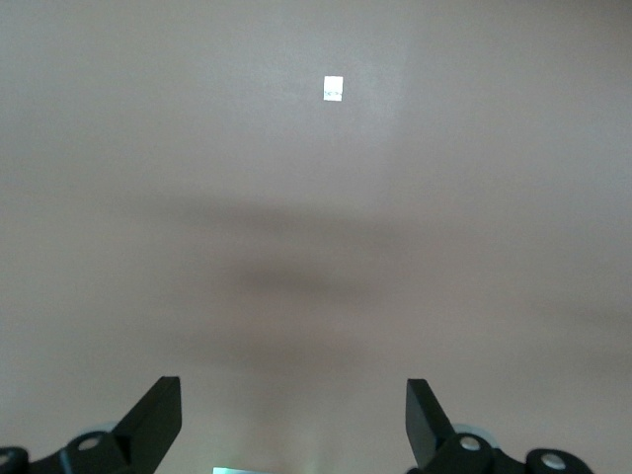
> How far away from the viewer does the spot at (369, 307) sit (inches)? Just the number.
23.5
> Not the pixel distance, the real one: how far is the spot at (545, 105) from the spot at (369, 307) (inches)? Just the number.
14.9
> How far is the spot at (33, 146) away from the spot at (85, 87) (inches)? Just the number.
4.5
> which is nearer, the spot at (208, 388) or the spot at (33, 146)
spot at (33, 146)
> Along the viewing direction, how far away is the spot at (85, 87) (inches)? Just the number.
19.7
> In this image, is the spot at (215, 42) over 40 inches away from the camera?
No.
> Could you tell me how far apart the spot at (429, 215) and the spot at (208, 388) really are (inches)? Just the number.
17.8
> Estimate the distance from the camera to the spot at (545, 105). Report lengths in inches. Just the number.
20.3
